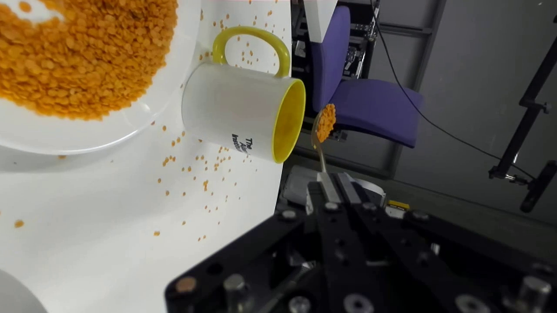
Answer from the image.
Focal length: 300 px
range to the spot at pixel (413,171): 256.6 centimetres
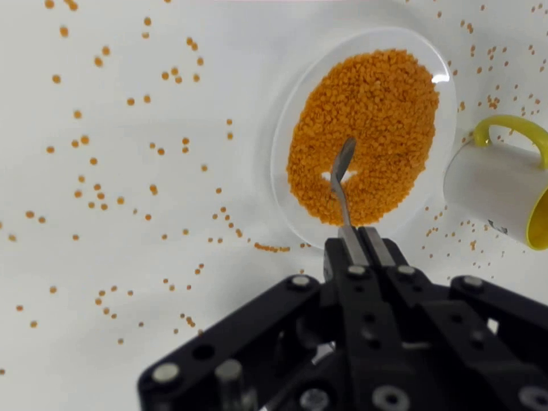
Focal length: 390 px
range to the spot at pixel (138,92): 24.7 centimetres
